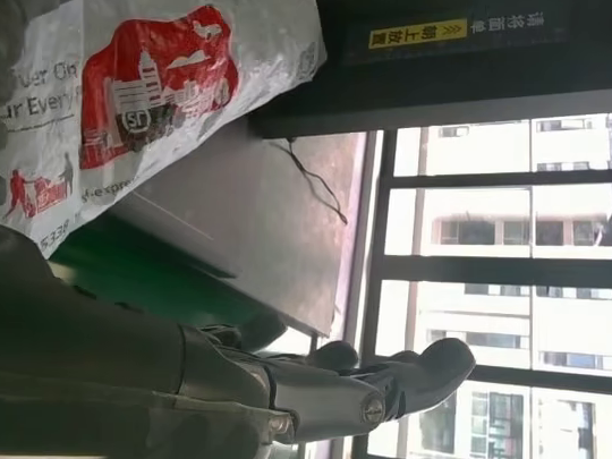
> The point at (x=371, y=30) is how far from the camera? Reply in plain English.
Roughly 405 millimetres from the viewpoint.
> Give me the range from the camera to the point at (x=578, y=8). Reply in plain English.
Looks like 334 millimetres.
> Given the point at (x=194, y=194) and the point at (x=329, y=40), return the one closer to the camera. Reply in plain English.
The point at (x=194, y=194), I think.
